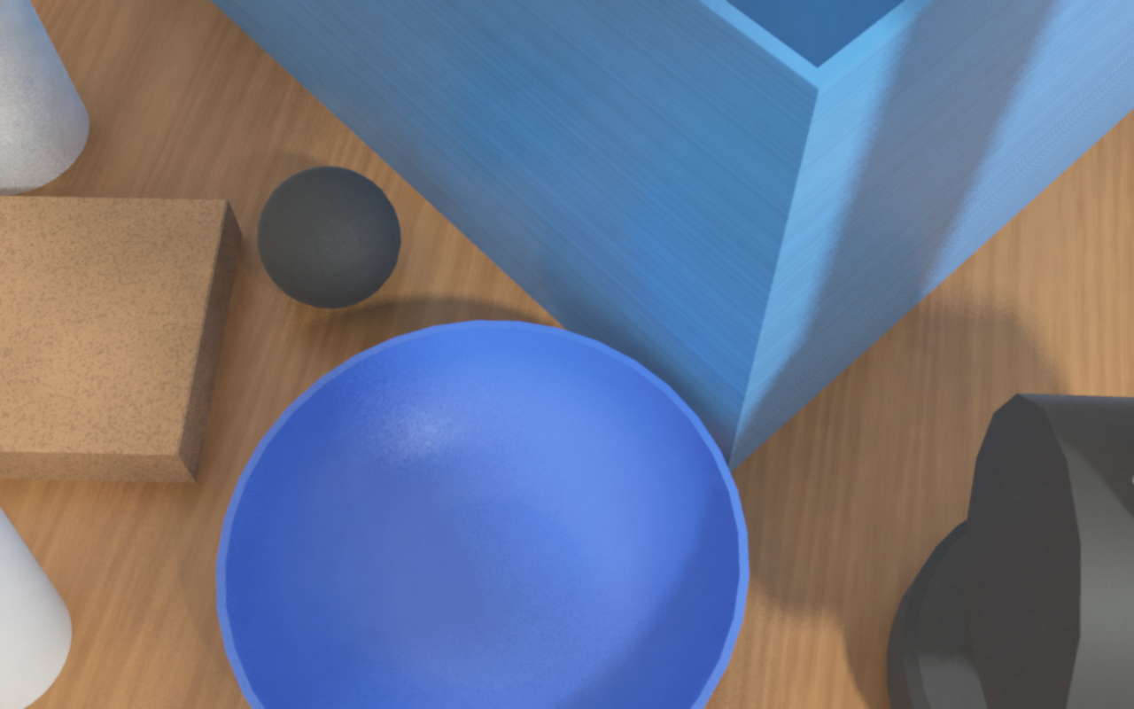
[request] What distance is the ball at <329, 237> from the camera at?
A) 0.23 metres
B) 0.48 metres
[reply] B
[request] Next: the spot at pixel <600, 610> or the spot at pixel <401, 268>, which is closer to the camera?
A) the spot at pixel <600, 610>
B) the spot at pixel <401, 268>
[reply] A
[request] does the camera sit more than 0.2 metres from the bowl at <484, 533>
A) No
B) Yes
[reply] B
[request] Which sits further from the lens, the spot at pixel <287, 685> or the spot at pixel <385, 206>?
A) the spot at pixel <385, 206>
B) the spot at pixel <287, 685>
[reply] A
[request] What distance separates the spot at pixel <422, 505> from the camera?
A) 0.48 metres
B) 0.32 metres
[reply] A
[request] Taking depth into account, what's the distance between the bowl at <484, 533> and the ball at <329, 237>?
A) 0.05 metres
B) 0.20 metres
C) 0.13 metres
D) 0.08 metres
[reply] C
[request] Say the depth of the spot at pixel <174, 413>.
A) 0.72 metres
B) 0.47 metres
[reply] B
